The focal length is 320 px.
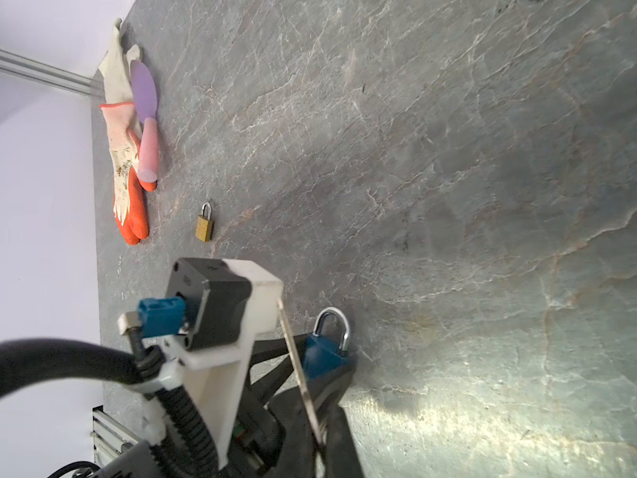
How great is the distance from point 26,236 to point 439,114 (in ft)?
2.752

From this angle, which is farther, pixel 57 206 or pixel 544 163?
pixel 57 206

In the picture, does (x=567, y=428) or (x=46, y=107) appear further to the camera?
(x=46, y=107)

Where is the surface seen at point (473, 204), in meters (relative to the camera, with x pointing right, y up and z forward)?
(0.091, 0.019, 0.188)

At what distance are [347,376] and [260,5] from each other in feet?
1.099

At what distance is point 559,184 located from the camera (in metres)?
0.162

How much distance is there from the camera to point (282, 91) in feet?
0.986

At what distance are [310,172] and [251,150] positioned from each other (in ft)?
0.297

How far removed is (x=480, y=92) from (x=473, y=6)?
0.049 metres

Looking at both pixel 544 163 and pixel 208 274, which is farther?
pixel 544 163

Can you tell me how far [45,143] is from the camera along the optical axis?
0.723m

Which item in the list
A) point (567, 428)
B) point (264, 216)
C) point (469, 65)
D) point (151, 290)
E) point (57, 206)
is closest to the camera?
point (567, 428)

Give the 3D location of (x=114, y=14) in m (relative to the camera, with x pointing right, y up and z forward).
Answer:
(-0.390, 0.399, 0.611)

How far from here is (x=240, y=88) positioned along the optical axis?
34.5cm

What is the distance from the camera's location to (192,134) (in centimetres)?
41.5

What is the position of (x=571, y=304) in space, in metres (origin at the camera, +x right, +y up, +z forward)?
(0.125, -0.031, 0.158)

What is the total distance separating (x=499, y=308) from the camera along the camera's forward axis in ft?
0.586

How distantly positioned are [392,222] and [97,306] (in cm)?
76.8

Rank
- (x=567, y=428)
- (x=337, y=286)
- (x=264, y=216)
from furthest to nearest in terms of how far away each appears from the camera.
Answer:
(x=264, y=216)
(x=337, y=286)
(x=567, y=428)

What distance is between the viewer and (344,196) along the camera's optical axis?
9.87 inches

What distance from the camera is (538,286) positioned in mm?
167

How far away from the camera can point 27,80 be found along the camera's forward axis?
72.3cm

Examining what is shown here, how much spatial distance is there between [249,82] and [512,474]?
0.366 metres
